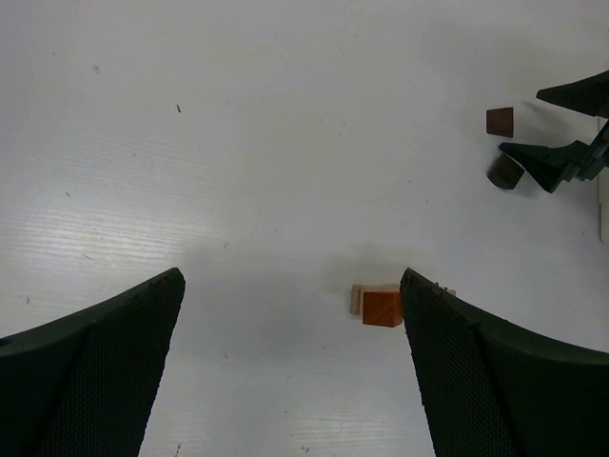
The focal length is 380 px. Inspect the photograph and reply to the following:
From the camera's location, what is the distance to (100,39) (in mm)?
334

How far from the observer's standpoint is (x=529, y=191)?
465mm

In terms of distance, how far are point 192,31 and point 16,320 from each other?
299 millimetres

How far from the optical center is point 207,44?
362 mm

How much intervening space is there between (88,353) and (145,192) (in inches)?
10.79

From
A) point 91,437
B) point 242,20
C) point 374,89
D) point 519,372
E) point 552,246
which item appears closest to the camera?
point 519,372

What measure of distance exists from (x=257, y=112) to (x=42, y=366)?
1.093 feet

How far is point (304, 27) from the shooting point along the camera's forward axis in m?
0.39

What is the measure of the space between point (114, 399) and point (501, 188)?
1.538 ft

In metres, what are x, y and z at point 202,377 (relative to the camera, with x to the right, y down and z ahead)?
(-0.093, 0.132, 0.337)

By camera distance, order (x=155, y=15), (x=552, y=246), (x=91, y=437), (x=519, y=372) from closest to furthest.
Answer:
(x=519, y=372) < (x=91, y=437) < (x=155, y=15) < (x=552, y=246)

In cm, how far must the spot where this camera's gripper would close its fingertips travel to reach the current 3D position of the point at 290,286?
22.1

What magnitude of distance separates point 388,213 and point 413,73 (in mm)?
168

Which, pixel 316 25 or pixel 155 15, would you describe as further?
pixel 316 25

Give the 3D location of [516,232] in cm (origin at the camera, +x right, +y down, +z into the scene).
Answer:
(25.9, 0.1, 45.4)

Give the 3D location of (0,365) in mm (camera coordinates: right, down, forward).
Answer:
(-51, 22, 62)

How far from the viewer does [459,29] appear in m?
0.45

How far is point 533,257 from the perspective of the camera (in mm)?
459

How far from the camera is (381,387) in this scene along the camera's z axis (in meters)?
0.39

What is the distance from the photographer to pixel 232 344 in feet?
1.14

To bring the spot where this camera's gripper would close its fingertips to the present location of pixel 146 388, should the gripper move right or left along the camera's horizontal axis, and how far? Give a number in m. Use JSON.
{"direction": "left", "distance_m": 0.043}

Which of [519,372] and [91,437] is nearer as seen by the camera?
[519,372]

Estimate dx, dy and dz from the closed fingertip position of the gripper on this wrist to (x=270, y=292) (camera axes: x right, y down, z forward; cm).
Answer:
(-2.7, 4.2, 21.2)

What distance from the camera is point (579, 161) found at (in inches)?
13.70

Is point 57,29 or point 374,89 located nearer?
point 57,29

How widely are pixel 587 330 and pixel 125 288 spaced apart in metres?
0.55

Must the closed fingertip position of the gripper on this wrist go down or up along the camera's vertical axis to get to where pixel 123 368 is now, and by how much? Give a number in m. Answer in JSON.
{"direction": "down", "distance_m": 0.021}
